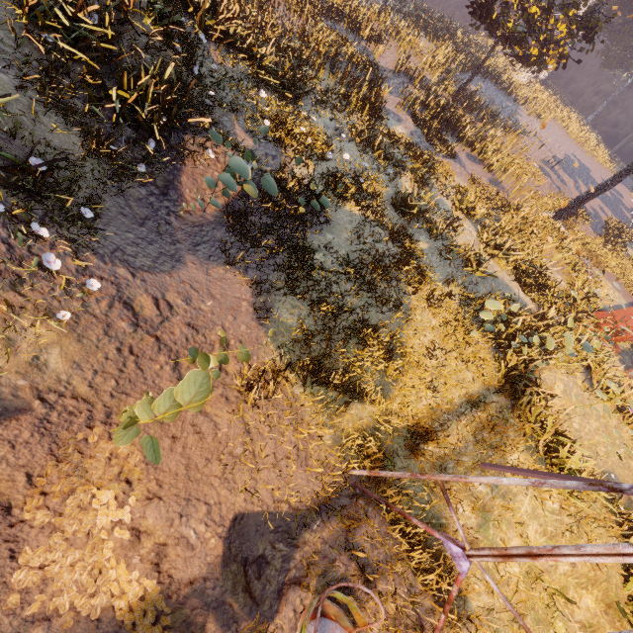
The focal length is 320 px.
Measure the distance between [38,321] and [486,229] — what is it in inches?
616

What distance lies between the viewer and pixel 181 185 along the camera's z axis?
854cm

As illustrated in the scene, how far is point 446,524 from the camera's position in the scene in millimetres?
6605

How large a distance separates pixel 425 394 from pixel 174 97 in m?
10.4

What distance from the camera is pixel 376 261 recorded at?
10.2m

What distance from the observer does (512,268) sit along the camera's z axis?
1444 cm

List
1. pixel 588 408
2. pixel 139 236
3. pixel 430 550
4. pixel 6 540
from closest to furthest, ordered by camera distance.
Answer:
pixel 6 540
pixel 430 550
pixel 139 236
pixel 588 408

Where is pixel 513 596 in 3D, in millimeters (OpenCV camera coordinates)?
(3770, 5357, 6047)

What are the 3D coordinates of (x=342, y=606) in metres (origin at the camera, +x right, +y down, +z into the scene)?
(0.41, 4.59, 5.01)

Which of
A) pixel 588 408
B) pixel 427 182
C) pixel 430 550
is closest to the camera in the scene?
pixel 430 550

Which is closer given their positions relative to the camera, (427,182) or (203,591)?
(203,591)

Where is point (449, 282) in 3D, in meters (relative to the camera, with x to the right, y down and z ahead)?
(4.77, -1.22, 11.35)

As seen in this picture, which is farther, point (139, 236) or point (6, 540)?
point (139, 236)

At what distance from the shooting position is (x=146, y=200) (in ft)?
24.8

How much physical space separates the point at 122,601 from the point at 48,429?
2.64 metres

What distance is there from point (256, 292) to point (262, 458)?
14.1 ft

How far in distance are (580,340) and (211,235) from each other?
48.8 feet

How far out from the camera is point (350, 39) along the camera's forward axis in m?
22.5

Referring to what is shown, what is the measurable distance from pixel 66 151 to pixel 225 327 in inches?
177

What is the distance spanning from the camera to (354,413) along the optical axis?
22.4 ft

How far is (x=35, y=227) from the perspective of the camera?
15.3ft

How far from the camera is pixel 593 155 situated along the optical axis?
4300 centimetres
